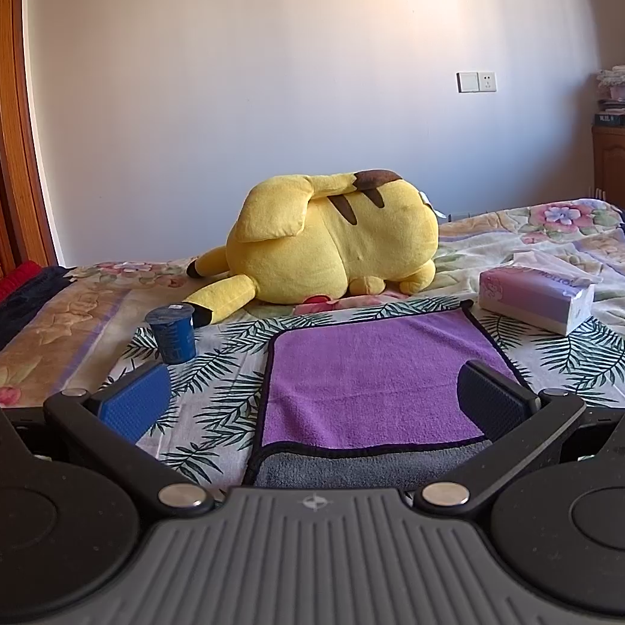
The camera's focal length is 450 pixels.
Operator: If you packed items into a bag while scanning the picture left to right, would the tissue pack go in after the yellow plush toy?
Robot: yes
Operator: Hooking the blue cup and towing it leftward across the picture would take it which way, toward the centre or away from the centre?
Robot: away from the centre
Operator: If I poke the left side of the blue cup, as seen in the image, does it move closer to the tissue pack?
Robot: yes
